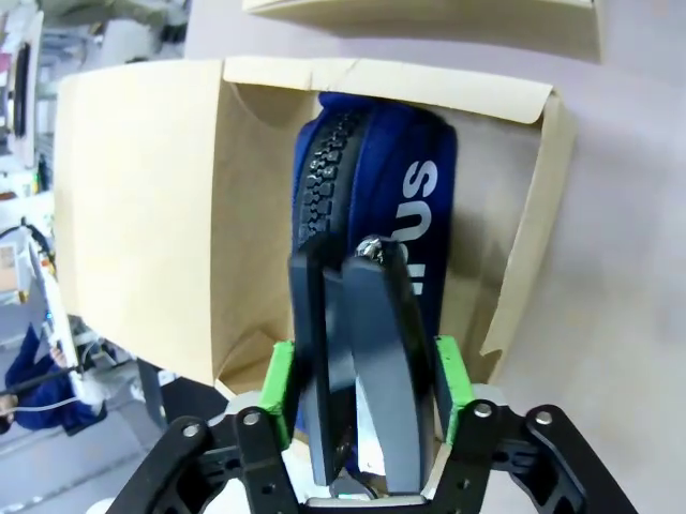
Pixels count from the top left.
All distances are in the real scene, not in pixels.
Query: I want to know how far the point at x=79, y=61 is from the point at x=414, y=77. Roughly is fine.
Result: 402 cm.
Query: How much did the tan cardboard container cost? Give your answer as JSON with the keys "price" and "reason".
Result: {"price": null, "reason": "The photo can't show what the container cost."}
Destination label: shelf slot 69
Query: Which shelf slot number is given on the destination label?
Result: The label gives shelf slot 69.
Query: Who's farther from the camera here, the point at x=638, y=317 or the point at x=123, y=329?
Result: The point at x=123, y=329.
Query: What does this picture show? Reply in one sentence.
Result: A robot gripper is reaching into an open cardboard box that holds a blue zippered pouch, with a cluttered room visible off to the left.
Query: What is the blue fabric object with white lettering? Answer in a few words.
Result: A zippered pouch or case
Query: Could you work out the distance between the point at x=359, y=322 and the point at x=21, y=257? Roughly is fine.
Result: 282 cm.
